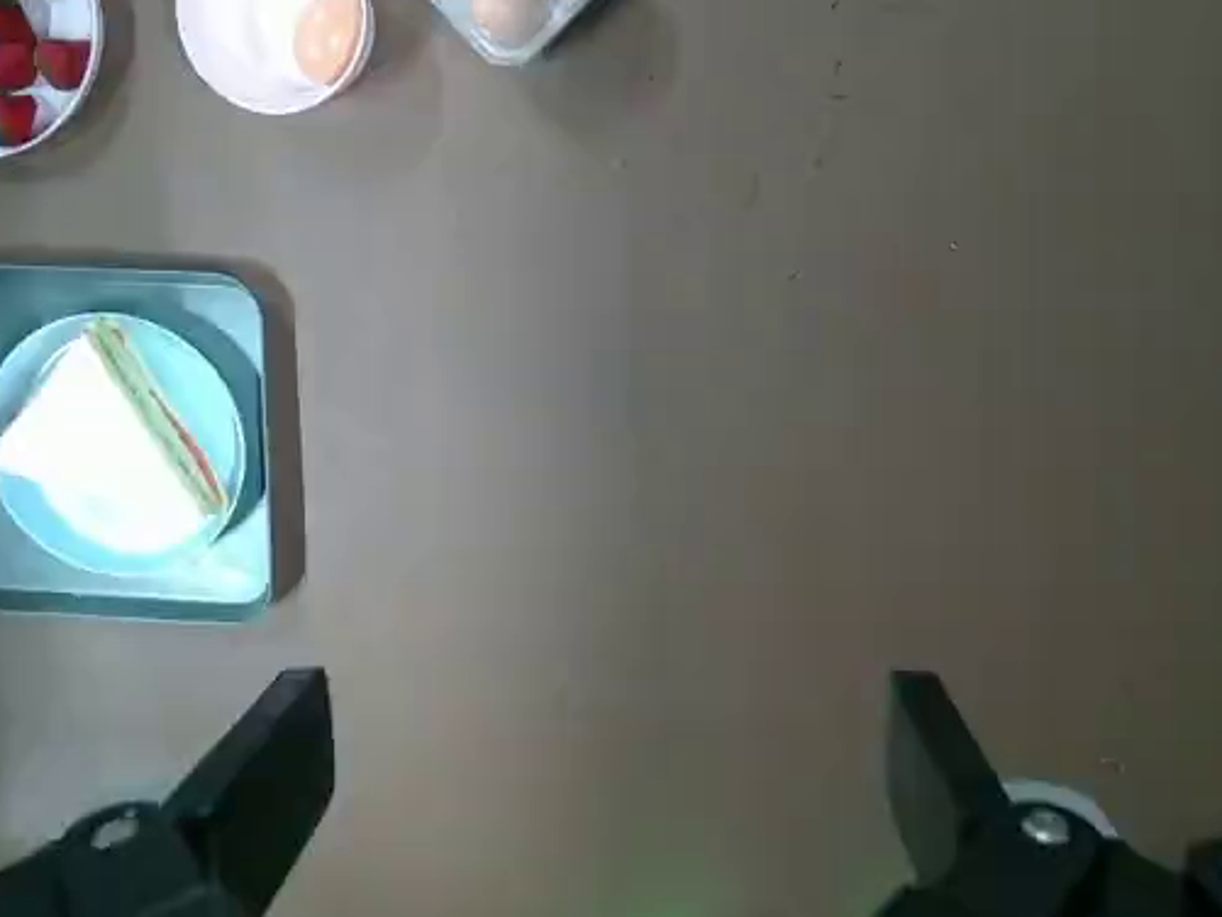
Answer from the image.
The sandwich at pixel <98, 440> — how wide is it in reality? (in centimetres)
13.6 cm.

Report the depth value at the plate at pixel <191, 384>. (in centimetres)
63.8 cm.

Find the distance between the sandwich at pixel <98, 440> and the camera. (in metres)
0.605 m.

